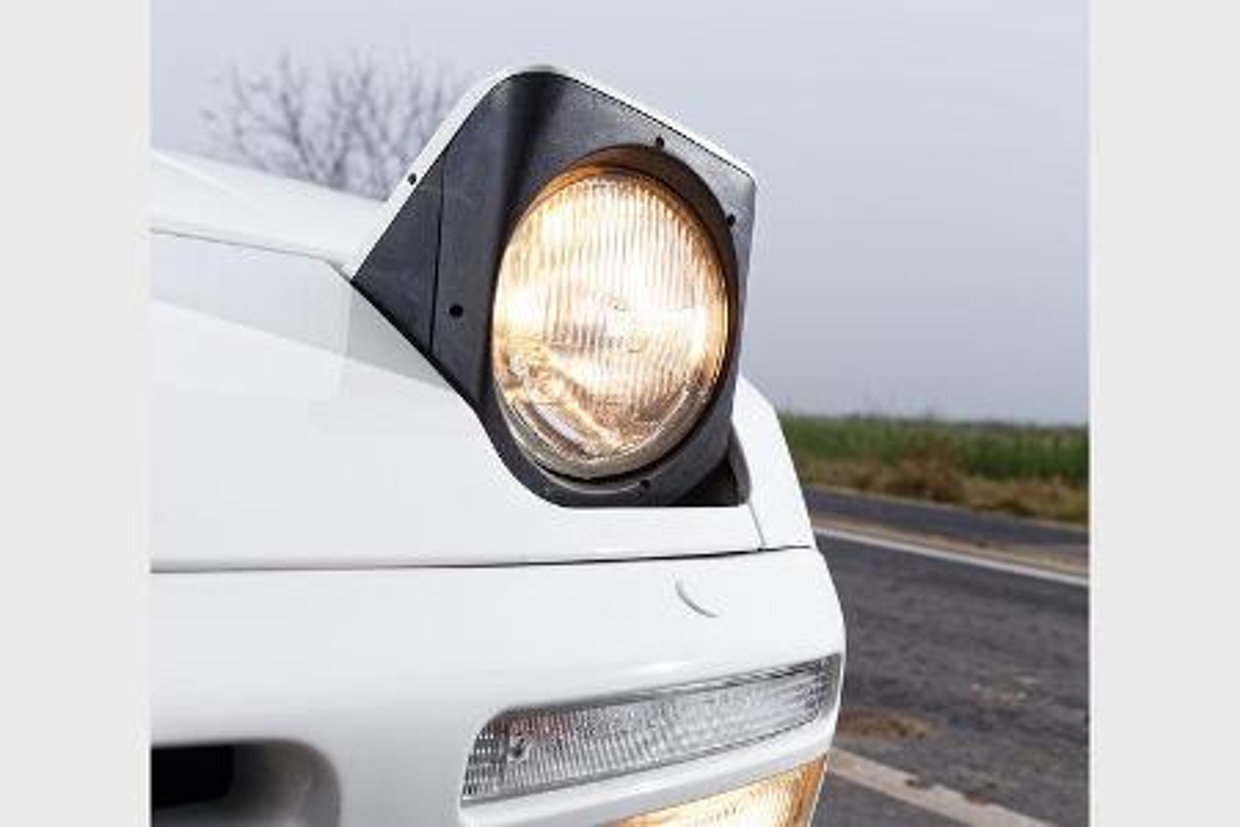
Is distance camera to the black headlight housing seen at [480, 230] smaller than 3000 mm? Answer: yes
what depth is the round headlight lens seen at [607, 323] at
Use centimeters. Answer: 116.4 cm
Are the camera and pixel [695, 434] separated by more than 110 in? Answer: no
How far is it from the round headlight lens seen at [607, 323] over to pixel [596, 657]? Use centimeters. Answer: 21.2 cm
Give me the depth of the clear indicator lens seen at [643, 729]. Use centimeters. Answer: 109.9 cm
